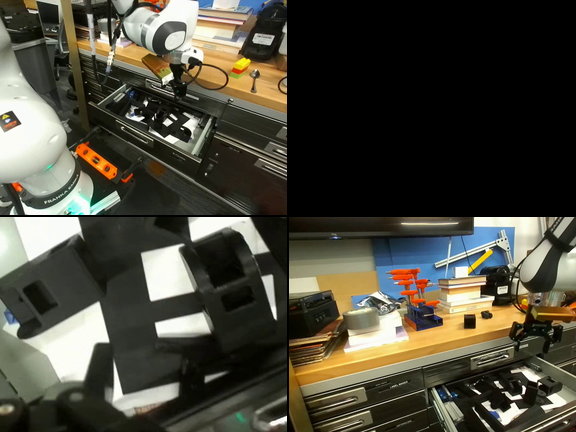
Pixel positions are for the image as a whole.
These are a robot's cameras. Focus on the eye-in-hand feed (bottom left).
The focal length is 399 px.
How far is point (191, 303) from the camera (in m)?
0.34
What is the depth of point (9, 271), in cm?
31.8
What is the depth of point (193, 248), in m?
0.31
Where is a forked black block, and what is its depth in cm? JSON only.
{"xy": [67, 282], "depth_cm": 27.7}
